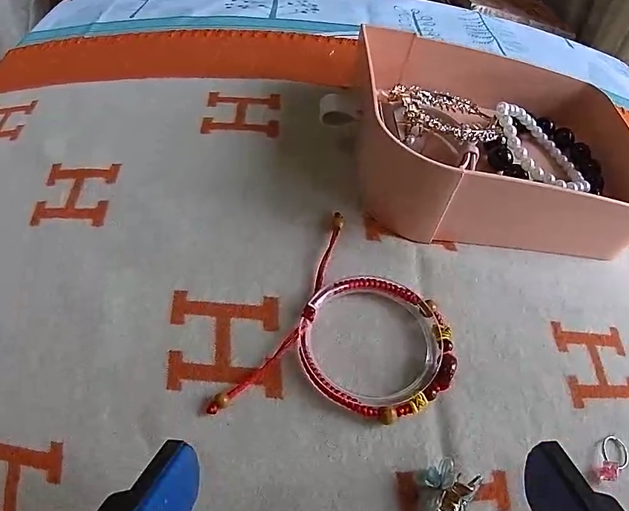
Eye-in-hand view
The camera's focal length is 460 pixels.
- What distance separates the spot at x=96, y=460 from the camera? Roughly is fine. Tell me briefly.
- Relative to the camera, the spot at x=96, y=460 sits at a depth of 0.14 metres.
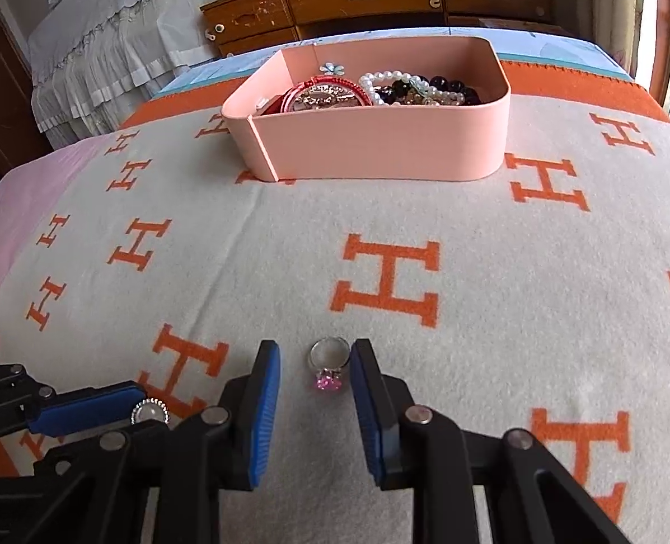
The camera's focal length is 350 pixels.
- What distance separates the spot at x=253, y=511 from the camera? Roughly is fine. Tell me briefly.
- Relative to the camera, the spot at x=253, y=511 sits at a depth of 0.10 metres.
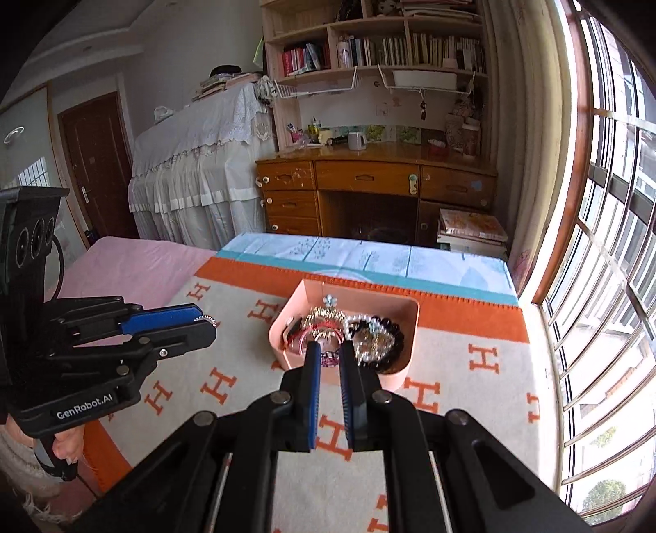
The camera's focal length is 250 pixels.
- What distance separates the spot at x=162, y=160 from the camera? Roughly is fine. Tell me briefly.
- Relative to the camera, the spot at x=162, y=160 sits at a depth of 1.40 metres.
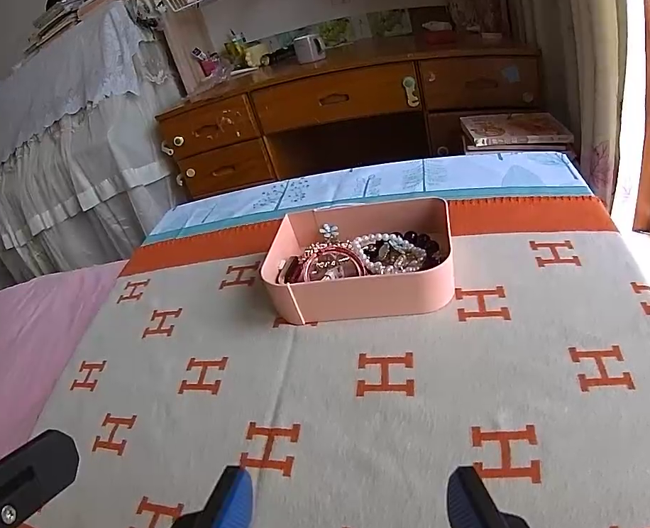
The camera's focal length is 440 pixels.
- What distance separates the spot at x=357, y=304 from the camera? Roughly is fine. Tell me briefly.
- Relative to the camera, the spot at x=357, y=304 sits at a depth of 0.38 metres.
